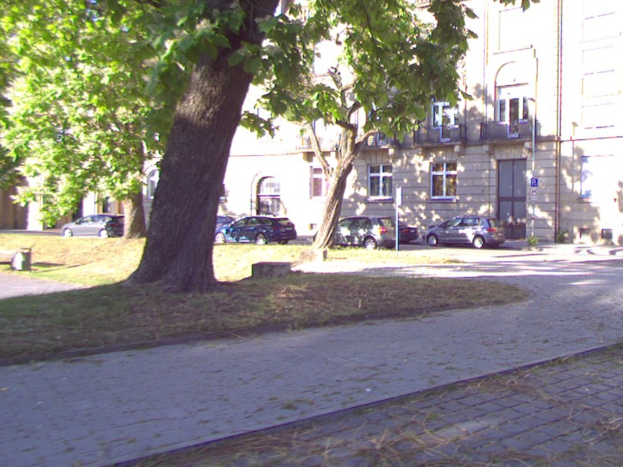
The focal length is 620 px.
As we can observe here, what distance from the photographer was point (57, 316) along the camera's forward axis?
277 inches

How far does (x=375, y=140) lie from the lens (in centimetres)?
3959

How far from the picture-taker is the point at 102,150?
26647mm

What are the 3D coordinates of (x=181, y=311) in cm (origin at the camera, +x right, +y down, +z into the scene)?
(-143, 84, 740)

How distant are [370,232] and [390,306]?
18.3 meters

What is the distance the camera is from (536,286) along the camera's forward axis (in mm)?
10898

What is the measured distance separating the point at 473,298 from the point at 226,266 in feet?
39.5

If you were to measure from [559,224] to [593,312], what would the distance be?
24.9m

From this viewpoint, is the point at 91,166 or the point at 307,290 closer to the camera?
the point at 307,290

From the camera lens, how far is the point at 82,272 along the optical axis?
22.4 metres

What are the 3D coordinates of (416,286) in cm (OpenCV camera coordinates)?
(168, 81, 981)

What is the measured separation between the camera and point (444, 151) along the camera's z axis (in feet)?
119

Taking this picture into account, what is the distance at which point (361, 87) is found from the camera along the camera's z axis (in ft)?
39.0

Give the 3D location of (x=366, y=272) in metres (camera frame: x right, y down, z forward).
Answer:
(1.09, 0.73, 11.88)

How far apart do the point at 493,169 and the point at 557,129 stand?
4.28 meters

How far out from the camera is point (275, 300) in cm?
807

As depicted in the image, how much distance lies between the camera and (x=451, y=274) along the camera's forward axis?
40.8ft

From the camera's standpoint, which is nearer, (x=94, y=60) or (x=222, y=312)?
(x=222, y=312)

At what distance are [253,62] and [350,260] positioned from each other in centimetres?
903

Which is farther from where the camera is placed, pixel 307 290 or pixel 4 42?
pixel 4 42

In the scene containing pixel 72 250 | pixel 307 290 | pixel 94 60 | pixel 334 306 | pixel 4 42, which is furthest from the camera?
pixel 72 250

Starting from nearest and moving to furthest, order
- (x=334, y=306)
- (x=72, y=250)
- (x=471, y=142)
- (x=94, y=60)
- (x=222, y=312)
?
1. (x=222, y=312)
2. (x=334, y=306)
3. (x=94, y=60)
4. (x=72, y=250)
5. (x=471, y=142)

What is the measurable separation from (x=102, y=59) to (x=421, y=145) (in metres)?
24.6
